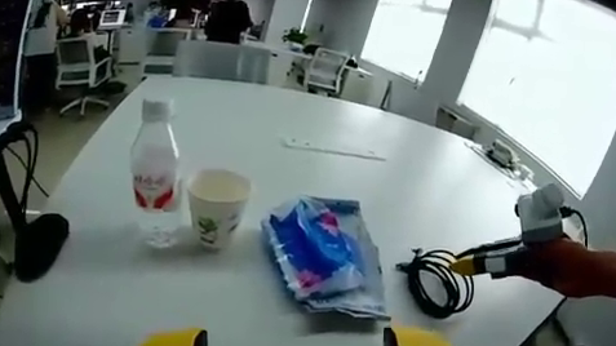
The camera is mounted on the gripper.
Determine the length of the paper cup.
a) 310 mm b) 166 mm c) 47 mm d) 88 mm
d)
